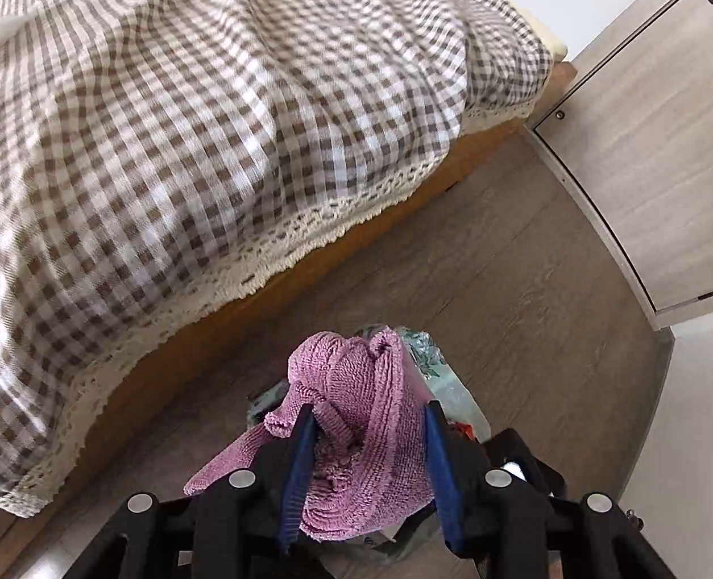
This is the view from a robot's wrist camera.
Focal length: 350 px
What depth would a depth sensor at the camera report for the floor seen at (492, 297)?
A. 135 centimeters B. 44 centimeters C. 77 centimeters
=> C.
I'd like to know which is nearer the camera: the point at (201, 288) or the bunched pink knitted cloth seen at (356, 433).
A. the bunched pink knitted cloth seen at (356, 433) B. the point at (201, 288)
=> A.
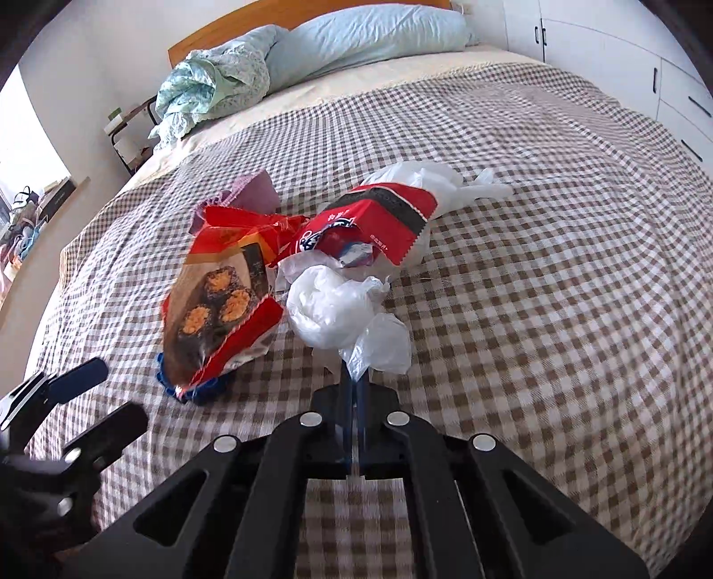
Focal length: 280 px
What depth would a depth sensor at the camera report for the crumpled white plastic bag seen at (343, 311)?
A. 27 centimeters B. 11 centimeters C. 17 centimeters
=> B.
